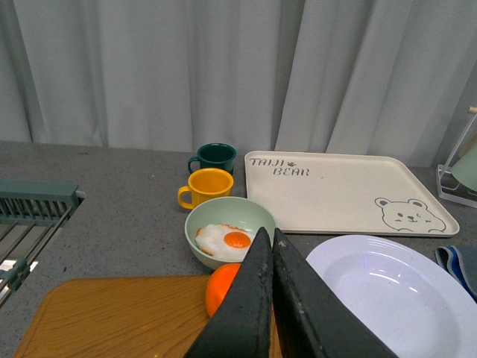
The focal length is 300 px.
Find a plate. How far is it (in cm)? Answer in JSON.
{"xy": [411, 303], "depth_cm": 39.6}
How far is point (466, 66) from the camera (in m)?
0.60
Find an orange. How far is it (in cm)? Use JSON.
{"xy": [219, 283], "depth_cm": 32.6}
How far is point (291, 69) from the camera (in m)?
0.60
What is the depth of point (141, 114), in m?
0.67
